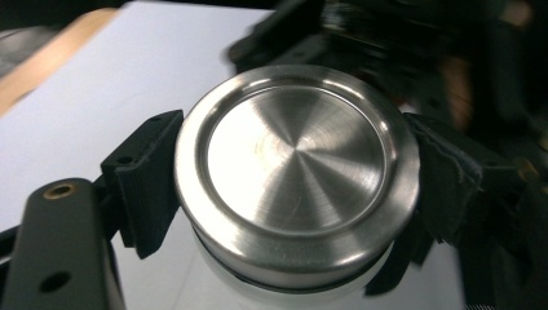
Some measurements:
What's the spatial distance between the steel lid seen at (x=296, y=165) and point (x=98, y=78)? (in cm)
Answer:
The straight-line distance between the steel lid seen at (x=296, y=165) and point (x=98, y=78) is 40.3 cm.
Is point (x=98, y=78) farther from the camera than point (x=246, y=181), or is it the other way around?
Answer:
Between point (x=98, y=78) and point (x=246, y=181), the more distant from the lens is point (x=98, y=78).
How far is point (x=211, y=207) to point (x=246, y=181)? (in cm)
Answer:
Taking depth into account, point (x=211, y=207) and point (x=246, y=181) are 1.2 cm apart.
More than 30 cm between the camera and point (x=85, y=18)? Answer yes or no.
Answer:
yes
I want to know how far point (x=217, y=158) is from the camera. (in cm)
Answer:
The distance between the lens and point (x=217, y=158) is 8.2 cm.
